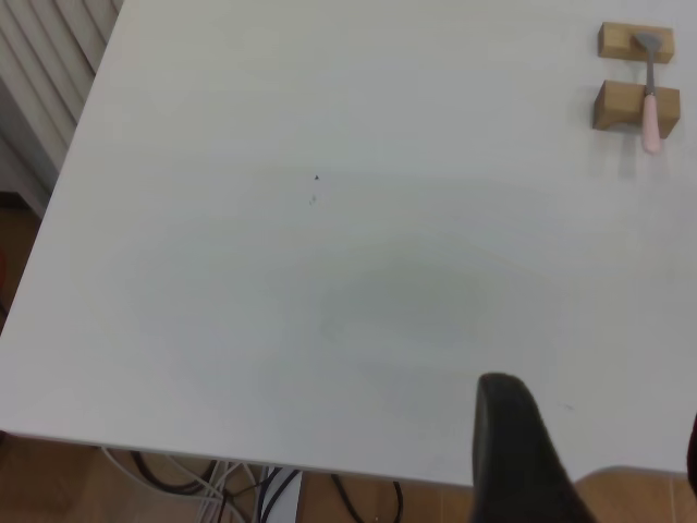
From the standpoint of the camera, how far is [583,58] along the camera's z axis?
0.60 meters

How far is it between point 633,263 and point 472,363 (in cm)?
15.0

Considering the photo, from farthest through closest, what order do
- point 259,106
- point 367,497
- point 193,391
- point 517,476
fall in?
point 367,497 → point 259,106 → point 193,391 → point 517,476

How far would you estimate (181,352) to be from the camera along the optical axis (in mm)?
493

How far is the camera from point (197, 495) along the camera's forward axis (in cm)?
148.6

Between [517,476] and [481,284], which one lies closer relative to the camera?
[517,476]

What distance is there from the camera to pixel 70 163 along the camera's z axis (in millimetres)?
570

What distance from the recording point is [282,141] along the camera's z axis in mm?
573

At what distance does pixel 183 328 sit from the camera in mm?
501

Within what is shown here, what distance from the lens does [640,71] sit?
0.59 meters

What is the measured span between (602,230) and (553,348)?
0.11m

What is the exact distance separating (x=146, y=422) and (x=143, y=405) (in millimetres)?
12

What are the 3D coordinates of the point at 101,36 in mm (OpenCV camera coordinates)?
(-302, -278, 803)

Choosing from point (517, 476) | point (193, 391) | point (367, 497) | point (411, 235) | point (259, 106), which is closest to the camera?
point (517, 476)

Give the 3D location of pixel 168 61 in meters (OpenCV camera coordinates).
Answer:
(-0.172, -0.191, 0.616)

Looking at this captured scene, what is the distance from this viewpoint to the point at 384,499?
56.21 inches

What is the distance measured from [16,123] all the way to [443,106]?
49.6cm

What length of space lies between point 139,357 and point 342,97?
0.919 feet

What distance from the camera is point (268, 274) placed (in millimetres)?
518

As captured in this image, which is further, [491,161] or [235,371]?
[491,161]

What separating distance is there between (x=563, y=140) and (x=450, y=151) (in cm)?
9.5

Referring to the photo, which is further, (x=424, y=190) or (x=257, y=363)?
(x=424, y=190)

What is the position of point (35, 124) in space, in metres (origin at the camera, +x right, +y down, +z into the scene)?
(-0.365, -0.165, 0.769)
